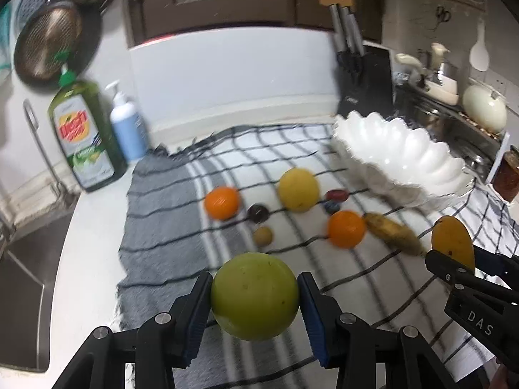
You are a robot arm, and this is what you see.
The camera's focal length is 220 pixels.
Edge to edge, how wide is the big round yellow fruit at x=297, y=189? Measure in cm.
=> 5.3 cm
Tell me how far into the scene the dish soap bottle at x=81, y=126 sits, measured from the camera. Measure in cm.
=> 27.1 cm
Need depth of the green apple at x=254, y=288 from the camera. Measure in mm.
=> 92 mm
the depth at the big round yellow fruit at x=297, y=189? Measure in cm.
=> 26.1 cm
